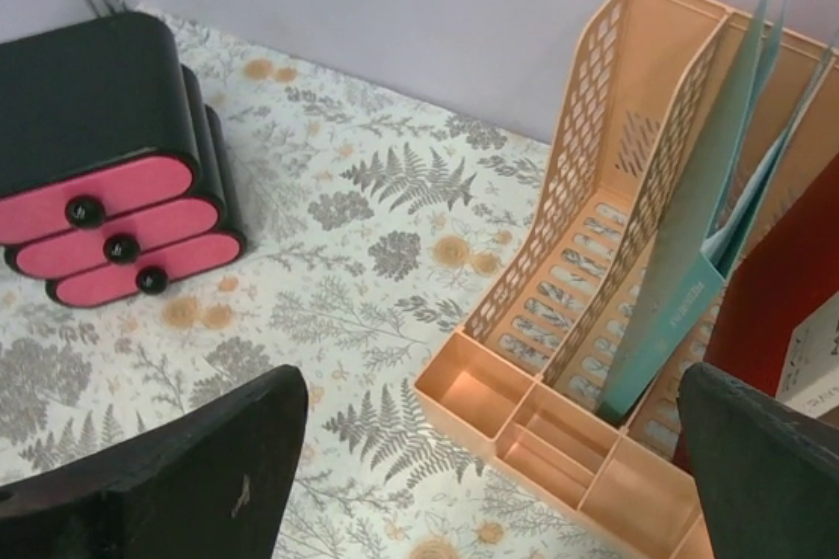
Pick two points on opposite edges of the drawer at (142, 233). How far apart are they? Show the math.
Actual span ≈ 18.5 cm
Edges: (18, 271), (218, 210)
Span in pixels = √((218 - 18)² + (271 - 210)²) = 209 px
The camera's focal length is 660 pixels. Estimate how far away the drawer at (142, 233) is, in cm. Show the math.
Depth = focal length · actual span / span in pixels = 660 · 18.5 / 209 = 58.4 cm
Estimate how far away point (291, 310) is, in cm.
67.5
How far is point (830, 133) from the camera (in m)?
0.503
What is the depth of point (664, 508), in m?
0.543
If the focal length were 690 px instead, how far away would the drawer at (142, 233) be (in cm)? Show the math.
Depth = focal length · actual span / span in pixels = 690 · 18.5 / 209 = 61.1 cm
